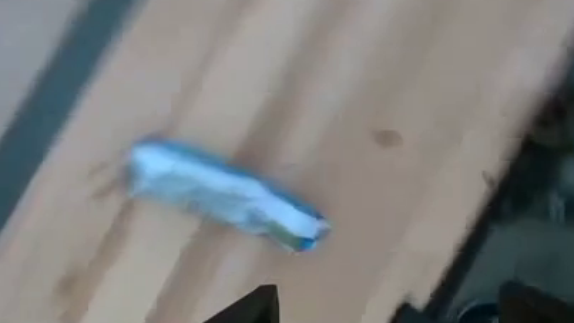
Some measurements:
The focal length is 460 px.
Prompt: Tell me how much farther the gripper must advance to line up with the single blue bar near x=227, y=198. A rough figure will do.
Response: Roughly 19 cm ahead of the tips.

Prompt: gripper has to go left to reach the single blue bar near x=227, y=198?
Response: yes

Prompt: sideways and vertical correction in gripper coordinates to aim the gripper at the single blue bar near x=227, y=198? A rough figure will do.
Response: You'd move 9 cm to the left and 4 cm down.

